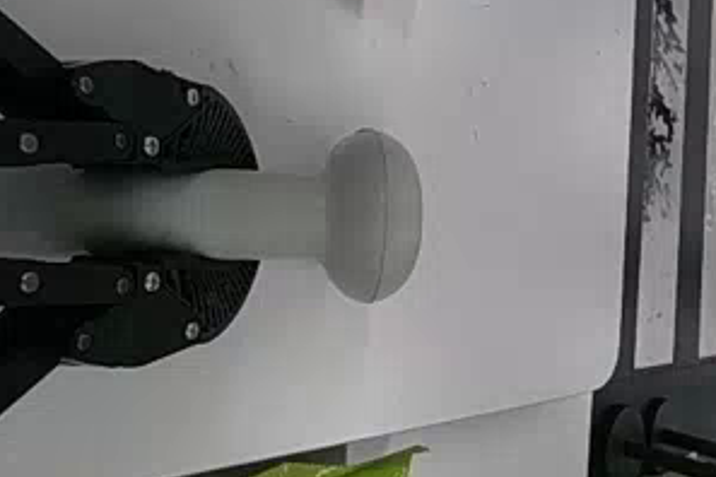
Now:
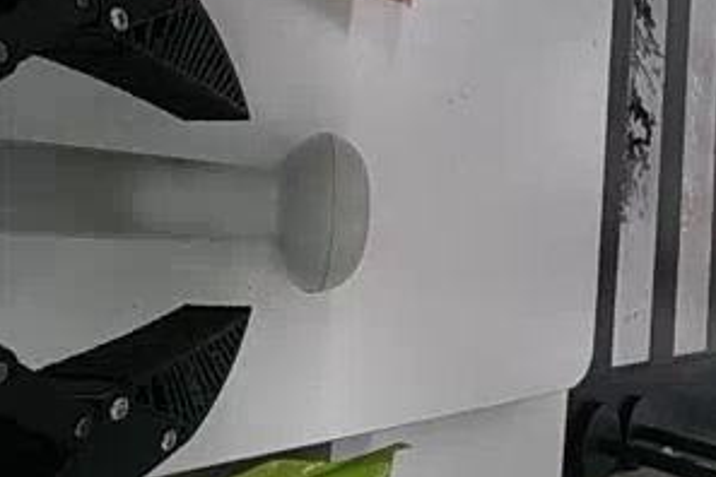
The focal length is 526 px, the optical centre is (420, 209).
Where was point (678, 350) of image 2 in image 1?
[703, 352]
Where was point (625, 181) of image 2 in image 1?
[647, 179]
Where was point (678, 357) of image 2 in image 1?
[703, 359]
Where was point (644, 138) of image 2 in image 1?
[666, 135]
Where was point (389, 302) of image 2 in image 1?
[405, 299]
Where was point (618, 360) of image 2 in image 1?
[641, 361]
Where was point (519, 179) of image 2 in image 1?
[541, 171]
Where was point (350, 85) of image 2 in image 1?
[363, 71]
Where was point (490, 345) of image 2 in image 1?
[512, 345]
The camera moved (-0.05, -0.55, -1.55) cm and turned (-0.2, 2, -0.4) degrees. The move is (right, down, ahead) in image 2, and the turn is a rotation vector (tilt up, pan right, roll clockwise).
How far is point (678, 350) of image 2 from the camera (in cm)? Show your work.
Same point in image 1: (703, 352)
Lens distortion: small
Corrected for the turn = (703, 352) rotated by (0.2, -2, 0.4) degrees = (679, 349)
Parallax in x = 679 - 678 = 1 px, too small to triangulate
Estimated depth ≈ 276.4 cm
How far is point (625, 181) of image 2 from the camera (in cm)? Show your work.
Same point in image 1: (647, 179)
Lens distortion: small
Corrected for the turn = (647, 179) rotated by (0.2, -2, 0.4) degrees = (626, 179)
Parallax in y = 179 - 181 = -2 px, too small to triangulate
Estimated depth ≈ 229.4 cm
